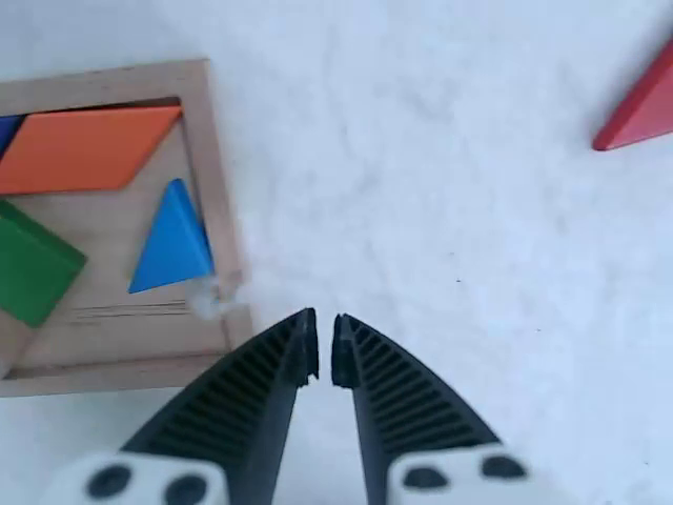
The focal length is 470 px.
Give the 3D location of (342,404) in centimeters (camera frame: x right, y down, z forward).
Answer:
(-0.2, 7.2, 22.5)

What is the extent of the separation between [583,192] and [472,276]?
5.0 centimetres

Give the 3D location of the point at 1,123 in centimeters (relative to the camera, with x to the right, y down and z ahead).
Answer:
(-10.3, -3.8, 14.1)

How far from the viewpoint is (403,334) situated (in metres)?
0.204

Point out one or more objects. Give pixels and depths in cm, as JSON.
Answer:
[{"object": "light blue triangle", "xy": [170, 240], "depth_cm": 16.8}]

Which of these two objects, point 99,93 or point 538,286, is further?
point 538,286

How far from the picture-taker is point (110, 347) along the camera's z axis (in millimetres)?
200

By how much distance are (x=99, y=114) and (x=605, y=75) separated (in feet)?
0.512

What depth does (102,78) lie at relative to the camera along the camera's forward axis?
0.137m

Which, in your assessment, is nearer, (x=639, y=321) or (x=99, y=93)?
(x=99, y=93)

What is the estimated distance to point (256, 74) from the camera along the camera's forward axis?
14.0 centimetres

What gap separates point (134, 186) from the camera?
160 mm

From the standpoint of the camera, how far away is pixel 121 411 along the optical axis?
8.59 inches

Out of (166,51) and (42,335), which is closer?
(166,51)

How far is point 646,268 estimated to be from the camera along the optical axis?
191 mm

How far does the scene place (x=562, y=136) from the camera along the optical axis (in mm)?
159

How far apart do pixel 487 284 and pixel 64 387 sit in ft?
0.600

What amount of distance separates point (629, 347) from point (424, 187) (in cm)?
13.1
